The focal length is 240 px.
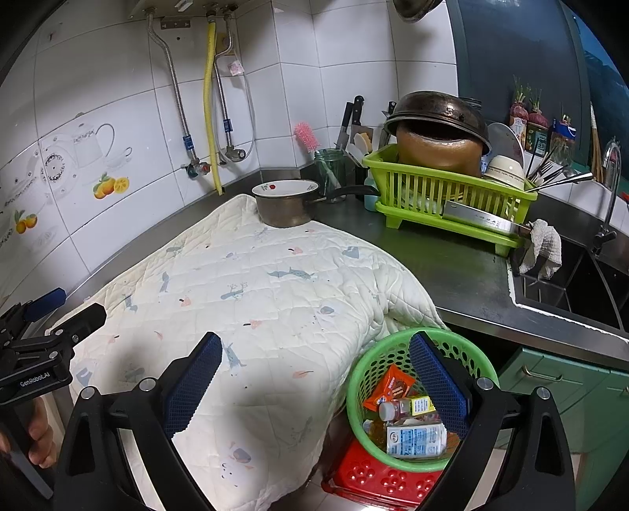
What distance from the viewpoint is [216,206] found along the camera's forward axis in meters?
0.67

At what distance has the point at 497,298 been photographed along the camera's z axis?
1.211ft

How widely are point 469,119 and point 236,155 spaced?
24.21 inches

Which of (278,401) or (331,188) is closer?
(278,401)

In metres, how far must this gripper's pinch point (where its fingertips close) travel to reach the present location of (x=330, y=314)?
0.26

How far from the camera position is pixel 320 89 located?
2.313 feet

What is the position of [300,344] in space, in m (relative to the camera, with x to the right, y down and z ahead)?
(-0.019, 0.115, 0.349)

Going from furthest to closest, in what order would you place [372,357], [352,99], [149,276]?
[352,99] → [149,276] → [372,357]

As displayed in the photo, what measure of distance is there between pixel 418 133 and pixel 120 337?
30.33 inches

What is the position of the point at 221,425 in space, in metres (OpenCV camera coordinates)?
(-0.120, 0.207, 0.251)

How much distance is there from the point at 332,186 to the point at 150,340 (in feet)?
2.15

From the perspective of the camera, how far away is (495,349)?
37.4 cm

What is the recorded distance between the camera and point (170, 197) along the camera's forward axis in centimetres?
55.4

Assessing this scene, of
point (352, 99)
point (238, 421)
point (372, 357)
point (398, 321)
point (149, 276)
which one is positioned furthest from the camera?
point (352, 99)

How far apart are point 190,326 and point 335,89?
863 mm

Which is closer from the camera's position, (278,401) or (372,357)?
(278,401)

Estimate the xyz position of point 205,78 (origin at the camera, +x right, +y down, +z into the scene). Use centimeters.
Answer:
(-27.5, -48.6, 43.1)

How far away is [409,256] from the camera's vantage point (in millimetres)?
501

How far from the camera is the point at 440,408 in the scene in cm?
7.3

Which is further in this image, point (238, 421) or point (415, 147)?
point (415, 147)

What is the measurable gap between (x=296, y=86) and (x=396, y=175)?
0.45 meters

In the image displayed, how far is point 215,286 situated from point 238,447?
33.3 centimetres

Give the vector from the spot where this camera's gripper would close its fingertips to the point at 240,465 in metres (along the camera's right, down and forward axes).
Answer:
(-0.089, 0.201, 0.079)

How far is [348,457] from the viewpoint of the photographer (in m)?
0.43

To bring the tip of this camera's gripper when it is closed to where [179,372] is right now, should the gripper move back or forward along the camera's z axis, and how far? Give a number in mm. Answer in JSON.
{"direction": "back", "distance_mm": 55}

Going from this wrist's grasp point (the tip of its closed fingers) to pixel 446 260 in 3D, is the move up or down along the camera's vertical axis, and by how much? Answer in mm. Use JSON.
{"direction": "up", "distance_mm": 52}

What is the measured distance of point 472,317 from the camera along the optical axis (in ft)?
1.15
